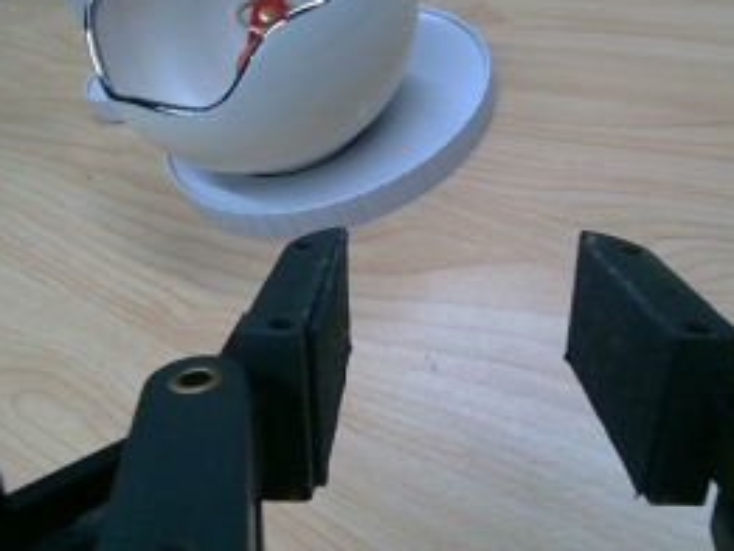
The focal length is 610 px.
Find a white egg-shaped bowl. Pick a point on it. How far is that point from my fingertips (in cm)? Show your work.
Where the fingertips would meet: pixel (460, 294), depth ≈ 11.2 cm
White egg-shaped bowl: pixel (248, 111), depth ≈ 21.3 cm
Forward = object depth − fingertip depth = 21.3 − 11.2 = 10.1 cm
Right of the fingertips ≈ -6.6 cm
Down from the fingertips ≈ -5.8 cm
Distance = √(forward² + right² + down²) = √(10.1² + (-6.6)² + (-5.8)²) = 13.4 cm
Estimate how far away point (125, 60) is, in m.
0.26
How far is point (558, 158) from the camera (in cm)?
25.9
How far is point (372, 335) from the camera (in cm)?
22.2
